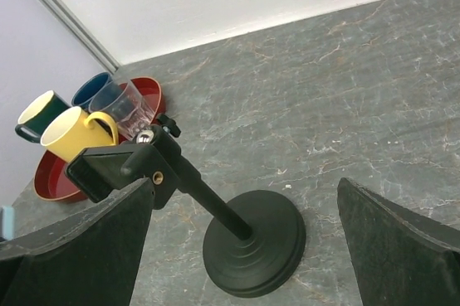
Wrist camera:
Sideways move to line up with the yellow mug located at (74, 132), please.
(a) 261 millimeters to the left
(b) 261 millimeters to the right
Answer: a
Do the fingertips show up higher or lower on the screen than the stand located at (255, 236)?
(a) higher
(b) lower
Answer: a
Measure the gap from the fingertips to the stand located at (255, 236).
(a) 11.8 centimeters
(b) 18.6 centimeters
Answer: b
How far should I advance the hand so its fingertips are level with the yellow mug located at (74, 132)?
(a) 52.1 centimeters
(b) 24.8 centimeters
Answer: b
